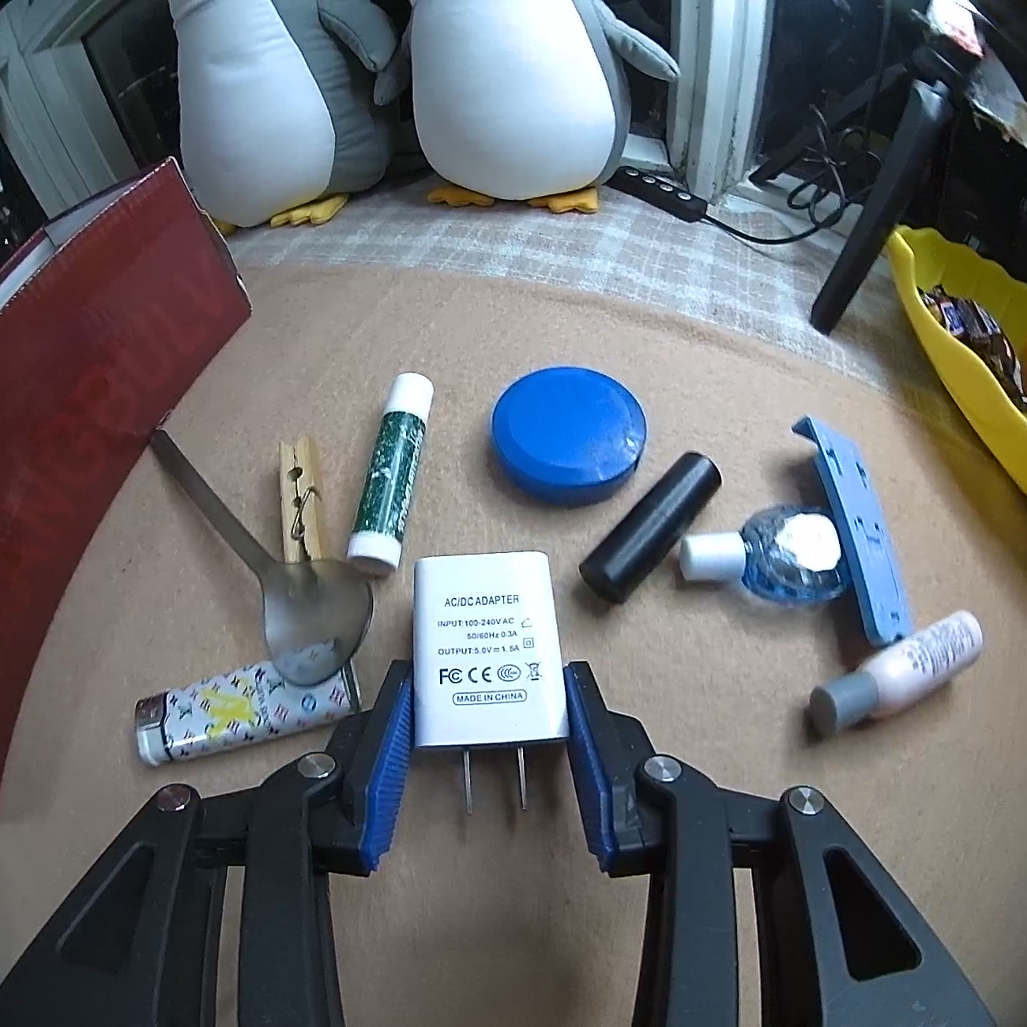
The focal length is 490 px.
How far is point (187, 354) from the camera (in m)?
0.19
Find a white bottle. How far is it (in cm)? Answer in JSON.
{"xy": [856, 690], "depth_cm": 10.2}
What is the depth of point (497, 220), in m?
0.23
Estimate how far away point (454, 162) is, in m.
0.21
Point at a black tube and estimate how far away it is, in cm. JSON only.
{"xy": [641, 539], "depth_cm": 12.9}
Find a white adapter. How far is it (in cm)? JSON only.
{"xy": [487, 643], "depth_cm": 11.1}
